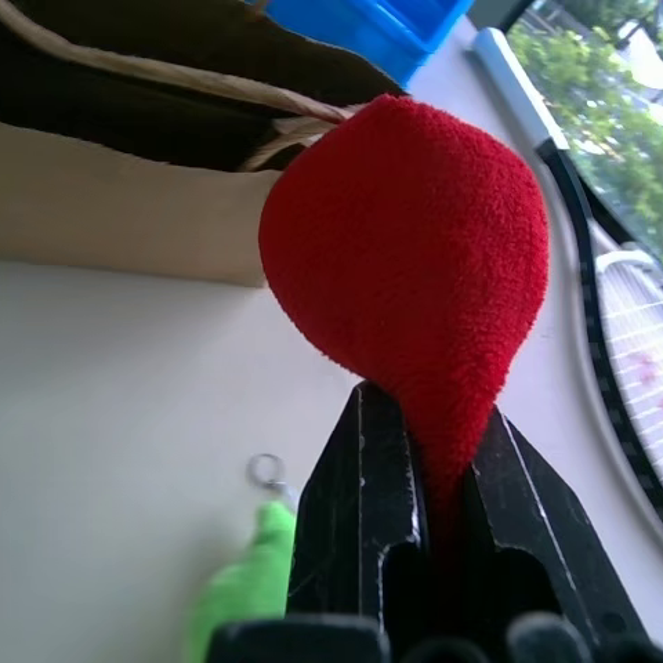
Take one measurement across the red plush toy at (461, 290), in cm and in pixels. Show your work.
Real size ≈ 3.6 cm
Endpoints: (344, 365), (547, 236)
Apparent size = √((547 - 344)² + (365 - 236)²) = 241 px
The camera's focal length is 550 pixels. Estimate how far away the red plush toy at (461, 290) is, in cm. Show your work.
Distance from the camera = focal length × real size / apparent size = 550 × 3.6 / 241 = 8.2 cm
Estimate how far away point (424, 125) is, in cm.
8.3
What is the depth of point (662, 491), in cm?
36.9
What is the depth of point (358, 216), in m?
0.083
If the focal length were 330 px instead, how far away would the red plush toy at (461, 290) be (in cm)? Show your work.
Distance from the camera = focal length × real size / apparent size = 330 × 3.6 / 241 = 4.9 cm
